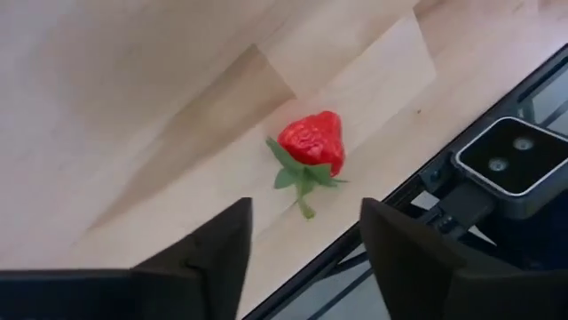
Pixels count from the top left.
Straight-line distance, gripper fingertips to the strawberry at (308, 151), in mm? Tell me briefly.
Around 33 mm to the strawberry at (308, 151).
